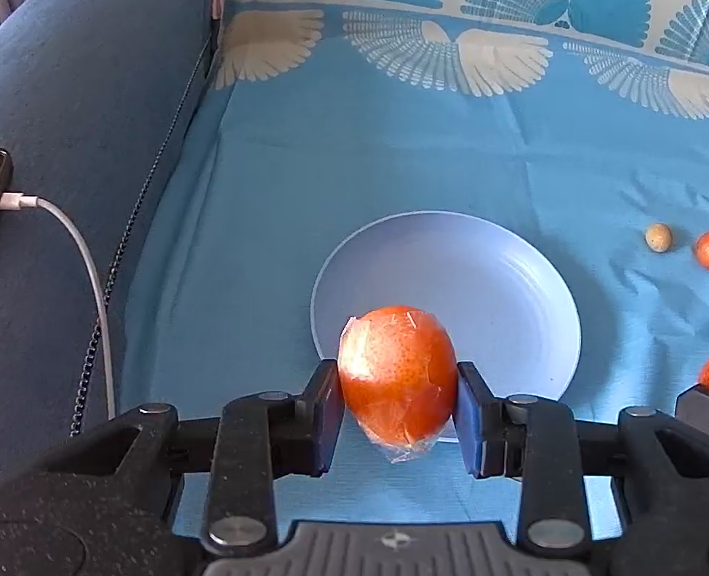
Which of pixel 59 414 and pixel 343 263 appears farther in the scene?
pixel 343 263

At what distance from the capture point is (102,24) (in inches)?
15.31

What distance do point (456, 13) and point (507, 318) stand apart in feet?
1.427

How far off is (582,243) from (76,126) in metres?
0.424

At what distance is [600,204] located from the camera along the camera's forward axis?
0.483 m

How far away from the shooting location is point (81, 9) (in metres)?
0.386

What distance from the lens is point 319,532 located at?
6.4 cm

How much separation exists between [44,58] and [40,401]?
0.253 m

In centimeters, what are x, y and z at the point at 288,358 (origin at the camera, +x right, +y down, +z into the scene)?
(-4.6, 4.9, 37.0)

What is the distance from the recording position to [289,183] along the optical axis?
47.4cm

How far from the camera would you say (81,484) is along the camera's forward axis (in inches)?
2.73

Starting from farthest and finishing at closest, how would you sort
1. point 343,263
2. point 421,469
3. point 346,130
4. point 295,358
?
1. point 346,130
2. point 343,263
3. point 295,358
4. point 421,469

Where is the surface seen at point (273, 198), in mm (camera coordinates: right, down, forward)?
(-71, -77, 462)

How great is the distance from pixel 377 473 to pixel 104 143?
0.296m

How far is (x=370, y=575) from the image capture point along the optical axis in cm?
5.6

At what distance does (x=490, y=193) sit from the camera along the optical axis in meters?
0.487

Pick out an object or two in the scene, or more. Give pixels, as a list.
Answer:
- film-wrapped orange (398,376)

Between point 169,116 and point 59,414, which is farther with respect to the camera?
point 169,116
